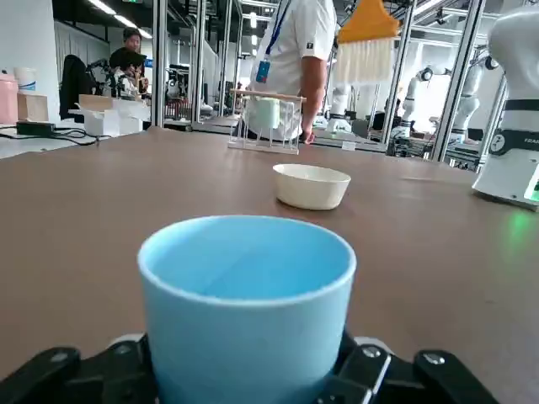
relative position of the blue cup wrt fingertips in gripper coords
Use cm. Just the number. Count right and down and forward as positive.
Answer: -0.1, -1.6, -1.4
